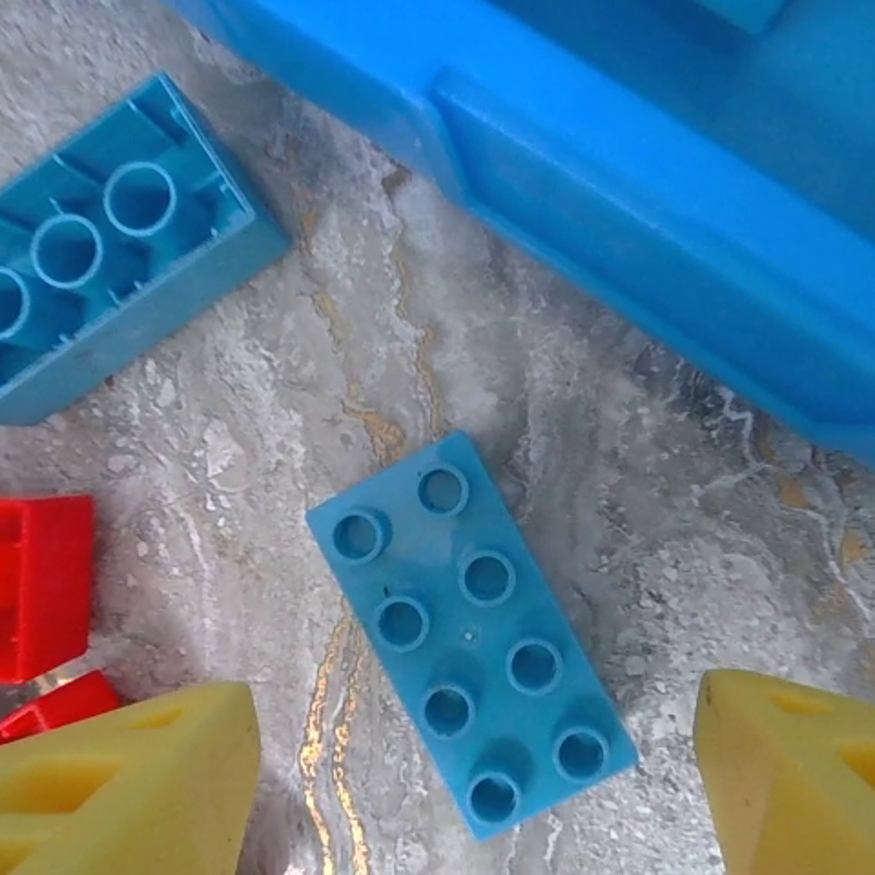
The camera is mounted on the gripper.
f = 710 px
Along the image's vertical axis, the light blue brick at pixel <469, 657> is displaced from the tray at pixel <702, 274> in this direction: down.
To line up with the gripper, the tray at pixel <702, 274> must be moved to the left in this image.
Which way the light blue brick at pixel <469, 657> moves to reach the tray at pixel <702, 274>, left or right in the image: right.
